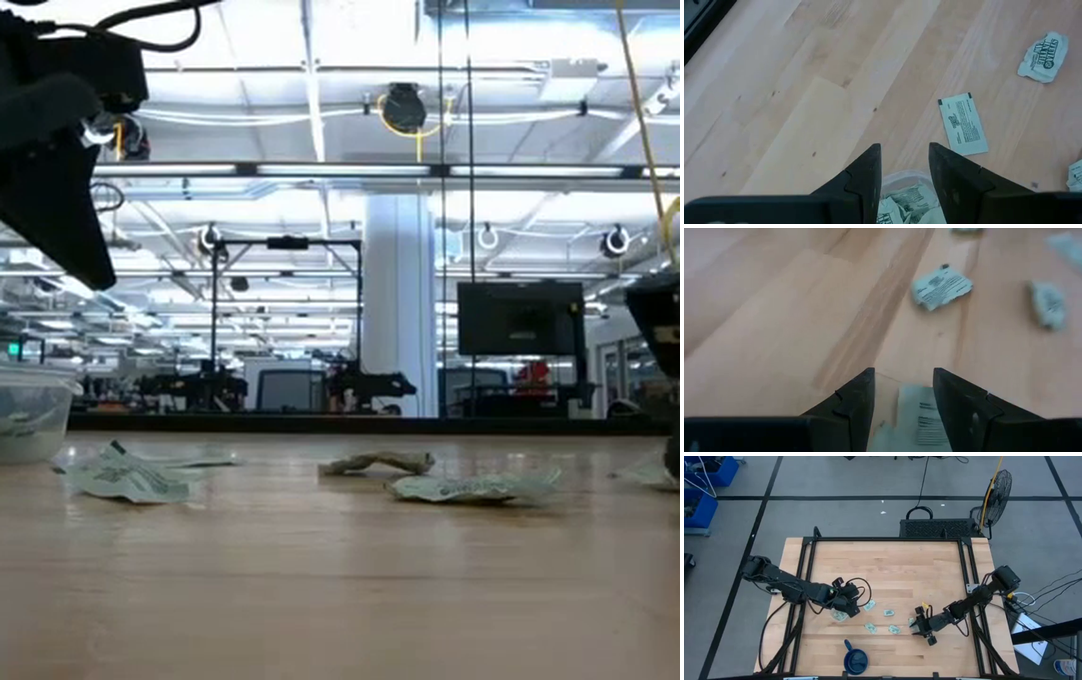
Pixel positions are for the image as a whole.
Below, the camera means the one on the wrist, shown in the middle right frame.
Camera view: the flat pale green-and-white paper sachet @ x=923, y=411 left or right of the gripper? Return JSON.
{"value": "right"}

